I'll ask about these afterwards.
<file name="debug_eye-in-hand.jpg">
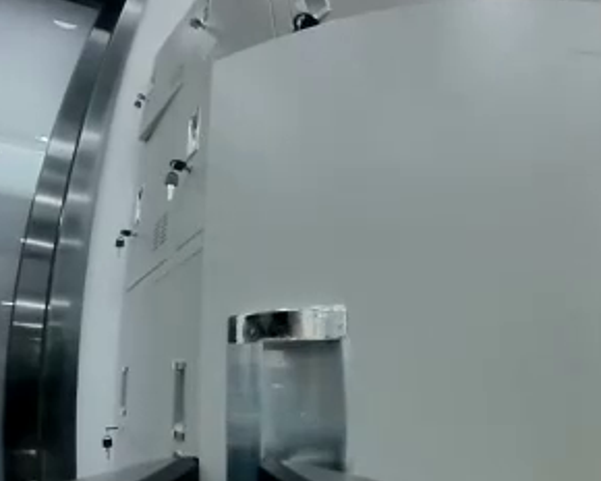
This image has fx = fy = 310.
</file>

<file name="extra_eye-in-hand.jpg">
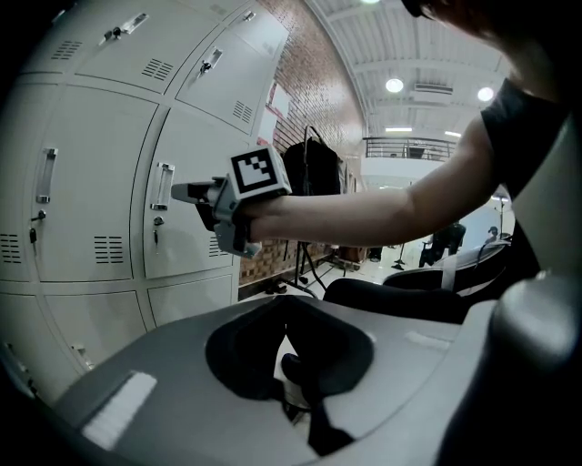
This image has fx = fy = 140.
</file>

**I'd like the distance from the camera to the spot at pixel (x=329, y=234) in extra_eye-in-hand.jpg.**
Approx. 18 cm

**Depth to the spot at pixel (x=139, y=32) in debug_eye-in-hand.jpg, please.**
Approx. 102 cm

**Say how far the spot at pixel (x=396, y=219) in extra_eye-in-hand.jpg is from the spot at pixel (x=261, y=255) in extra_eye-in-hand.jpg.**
Approx. 118 cm

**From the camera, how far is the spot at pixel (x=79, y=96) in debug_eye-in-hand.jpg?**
Approx. 95 cm

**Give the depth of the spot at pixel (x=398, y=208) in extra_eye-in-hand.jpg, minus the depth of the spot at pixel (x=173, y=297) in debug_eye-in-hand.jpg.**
-29 cm

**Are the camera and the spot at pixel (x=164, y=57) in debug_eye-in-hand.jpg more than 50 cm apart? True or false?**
True

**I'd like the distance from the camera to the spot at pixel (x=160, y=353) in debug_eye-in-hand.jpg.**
Approx. 43 cm

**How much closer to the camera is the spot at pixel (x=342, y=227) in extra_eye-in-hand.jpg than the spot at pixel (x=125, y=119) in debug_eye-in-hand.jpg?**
66 cm

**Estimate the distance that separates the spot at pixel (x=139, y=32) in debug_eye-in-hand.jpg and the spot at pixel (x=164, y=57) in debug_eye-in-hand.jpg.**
Approx. 33 cm

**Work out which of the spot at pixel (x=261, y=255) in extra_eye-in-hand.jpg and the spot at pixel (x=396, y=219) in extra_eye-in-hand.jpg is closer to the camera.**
The spot at pixel (x=396, y=219) in extra_eye-in-hand.jpg

